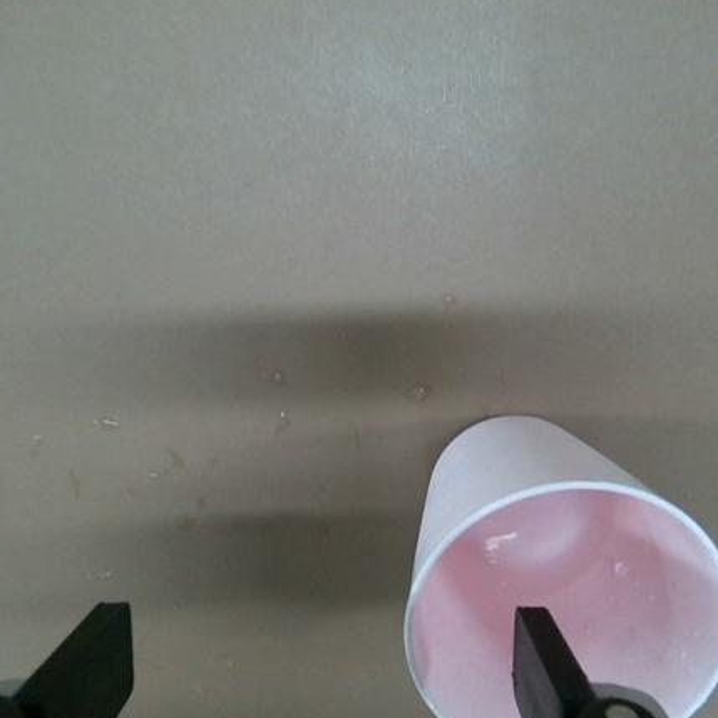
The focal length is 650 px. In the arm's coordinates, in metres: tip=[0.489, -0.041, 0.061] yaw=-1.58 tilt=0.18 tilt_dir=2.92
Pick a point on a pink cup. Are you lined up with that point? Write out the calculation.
Pink cup: pixel (534, 519)
Going straight down, the gripper lands at: (345, 494)
Offset right in the picture ≈ 0.066 m
Offset up in the picture ≈ -0.005 m
Picture right, in the arm's axes = (cos(yaw), sin(yaw)) = (cos(-1.58), sin(-1.58)) = (-0.009, -1.000)
Picture up, in the arm's axes = (-sin(yaw), cos(yaw)) = (1.000, -0.009)
Move = offset right × picture right + offset up × picture up = 0.066 × (-0.009, -1.000) + (-0.005) × (1.000, -0.009) = (-0.006, -0.066) m
Target = tip + move = (0.489, -0.041) + (-0.006, -0.066) = (0.483, -0.107) m
Length of the move = √((-0.006)² + (-0.066)²) = 0.066 m
Lined up (within 0.02 m)? 0.066 ≥ 0.02, so no
